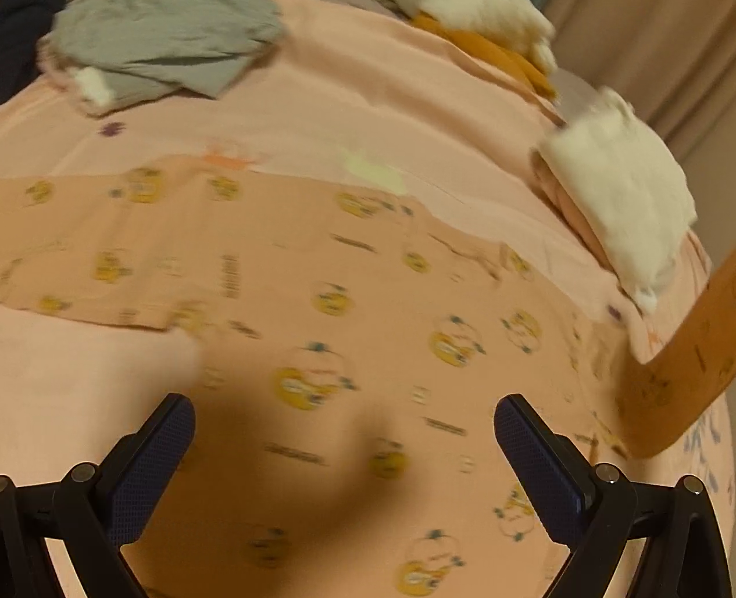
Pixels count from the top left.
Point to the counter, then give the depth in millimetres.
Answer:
I can't find the counter in this picture.
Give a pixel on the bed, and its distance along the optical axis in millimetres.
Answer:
<349, 88>, 409 mm
